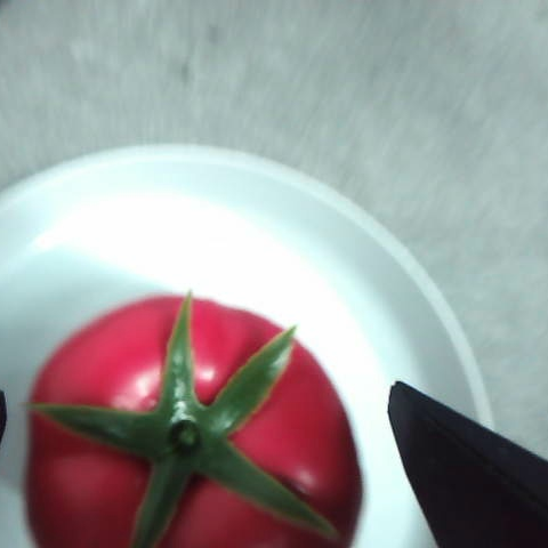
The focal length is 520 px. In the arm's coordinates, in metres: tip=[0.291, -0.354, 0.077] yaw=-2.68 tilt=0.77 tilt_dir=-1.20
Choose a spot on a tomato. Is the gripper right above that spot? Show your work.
Tomato: at (191, 445)
Spot straight below the gripper: (203, 399)
Offset right in the image ≈ -0.004 m
Offset up in the image ≈ -0.013 m
Image right, in the arm's axes = (cos(yaw), sin(yaw)) = (cos(-2.68), sin(-2.68)) = (-0.895, -0.445)
Image up, in the arm's axes = (-sin(yaw), cos(yaw)) = (0.445, -0.895)
Move = offset right × image right + offset up × image up = -0.004 × (-0.895, -0.445) + (-0.013) × (0.445, -0.895) = (-0.002, 0.013) m
Target = tip + move = (0.291, -0.354) + (-0.002, 0.013) = (0.289, -0.341) m
Length of the move = √((-0.002)² + 0.013²) = 0.013 m
Lined up (within 0.02 m)? 0.013 < 0.02, so yes
